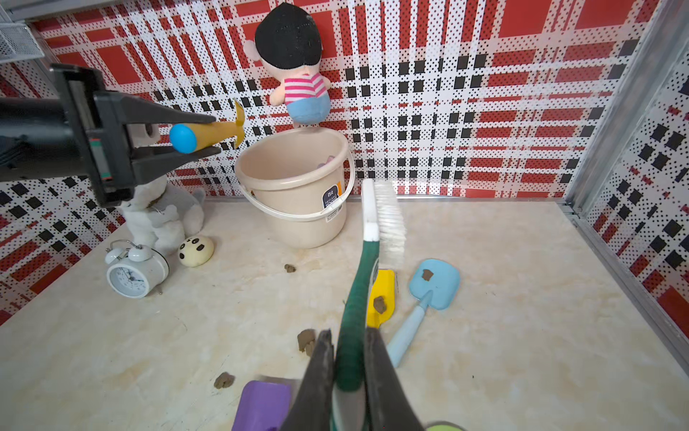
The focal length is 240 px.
Estimate the real-world distance between point (x=434, y=66) and point (x=490, y=256). Use inches. Number only.
14.1
I want to know how far point (x=490, y=256) is from the camera. Use inches. Number only.
18.0
For my depth test, please say which of point (x=474, y=43) and point (x=479, y=208) is the farther object.
point (x=479, y=208)
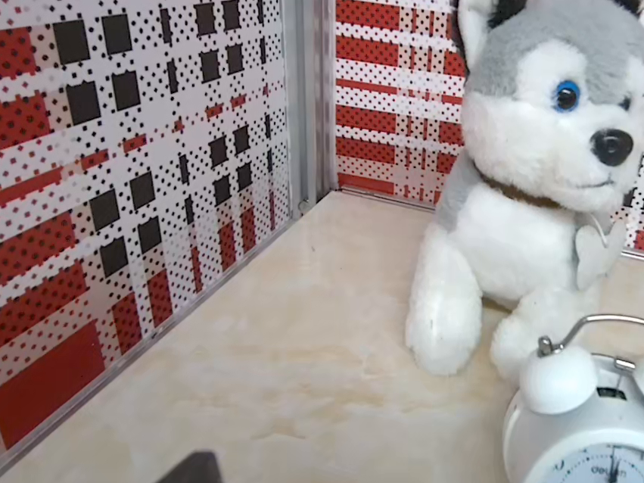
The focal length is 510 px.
Estimate the real-world distance between point (x=225, y=296) and point (x=468, y=214). Use inches. Number only.
8.0
I want to know how far point (x=145, y=151) is from the camera. Use inches. Number only.
15.8
For my depth test, please say which of point (x=150, y=247) and point (x=468, y=300) is the farther object.
point (x=150, y=247)
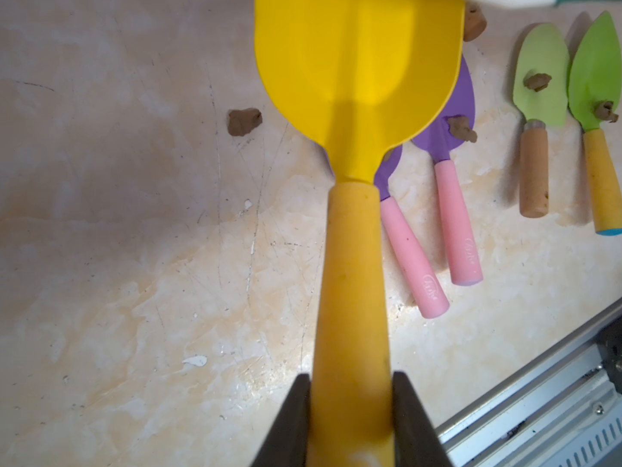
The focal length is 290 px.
Estimate the real-world distance between point (x=587, y=154) and point (x=98, y=370). Use inches. Number only.
18.7
I want to know how far point (x=98, y=370) is from the camera. Use inches. Number only.
9.3
For my depth test, please say which of point (x=612, y=323) and point (x=129, y=32) is the farther object.
point (x=612, y=323)
